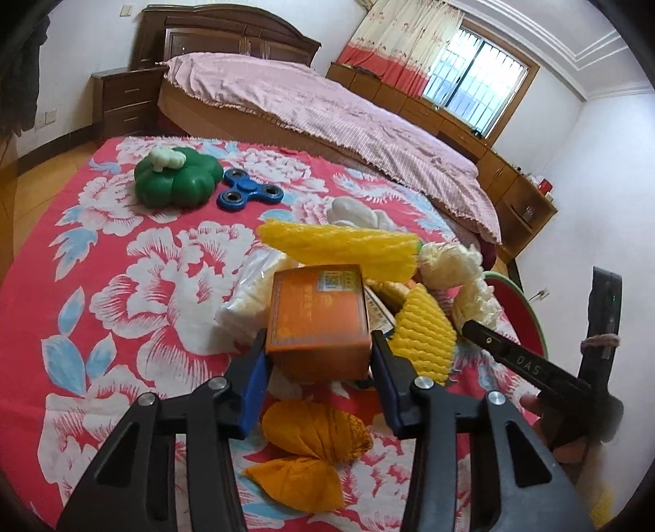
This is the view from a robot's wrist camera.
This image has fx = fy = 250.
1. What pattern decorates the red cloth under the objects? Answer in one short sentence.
The red cloth has a pattern of large white flowers and blue leaves.
2. Pixel (520,384) or pixel (125,295), farther from camera?
Pixel (520,384)
3. Of the two, pixel (438,335) and the orange carton @ (318,315), which is closest to the camera?
The orange carton @ (318,315)
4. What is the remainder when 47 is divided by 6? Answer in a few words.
The remainder is 5
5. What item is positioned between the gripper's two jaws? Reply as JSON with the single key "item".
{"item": "small orange-brown box"}
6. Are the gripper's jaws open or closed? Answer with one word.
Open
7. Not the pixel distance, the real one: how far is pixel (125,295) from the orange carton @ (318,315)?
Approximately 13.2 centimetres
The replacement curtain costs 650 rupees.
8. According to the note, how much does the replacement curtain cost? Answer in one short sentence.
The replacement curtain costs 650 rupees.
